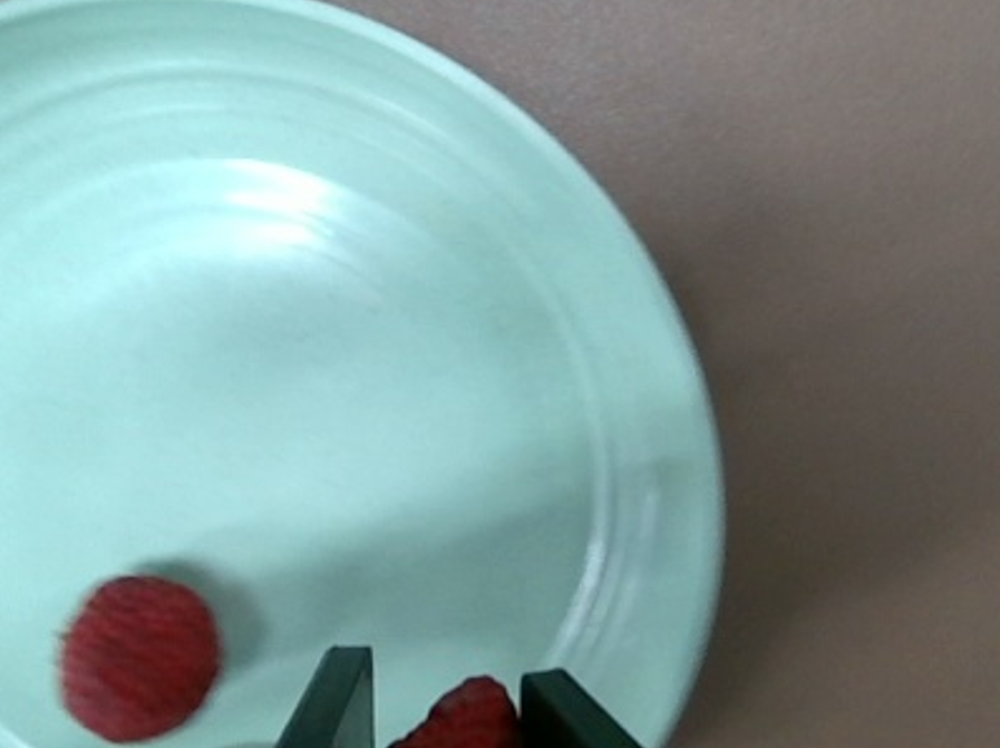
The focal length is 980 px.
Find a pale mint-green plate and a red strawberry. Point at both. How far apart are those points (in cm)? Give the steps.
Pale mint-green plate: at (195, 280), depth ≈ 19.5 cm
Red strawberry: at (139, 663), depth ≈ 18.3 cm
Difference in the image plane ≈ 7.3 cm
Depth difference = 19.5 - 18.3 = 1.2 cm
Total distance = √(difference in the image plane² + depth difference²) = √(7.3² + 1.2²) = 7.4 cm
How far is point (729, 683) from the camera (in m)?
0.212
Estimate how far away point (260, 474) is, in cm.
20.1
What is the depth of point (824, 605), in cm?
20.8
